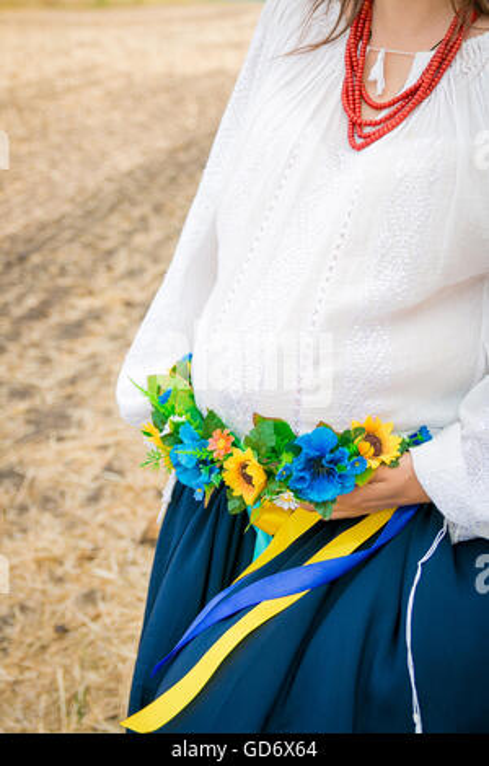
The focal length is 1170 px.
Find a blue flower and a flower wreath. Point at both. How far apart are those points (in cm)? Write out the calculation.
Blue flower: at (323, 466), depth ≈ 131.2 cm
Flower wreath: at (263, 452), depth ≈ 132.5 cm
Gap in the image plane ≈ 6.9 cm
Depth gap = 132.5 - 131.2 = 1.3 cm
Straight-line distance = √(gap in the image plane² + depth gap²) = √(6.9² + 1.3²) = 7.0 cm
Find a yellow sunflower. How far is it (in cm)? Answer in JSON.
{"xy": [245, 475], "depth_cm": 135.2}
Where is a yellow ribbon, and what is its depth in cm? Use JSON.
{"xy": [253, 616], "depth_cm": 134.1}
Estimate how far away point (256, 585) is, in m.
1.364
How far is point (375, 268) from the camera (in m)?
1.301
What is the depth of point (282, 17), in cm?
147.9
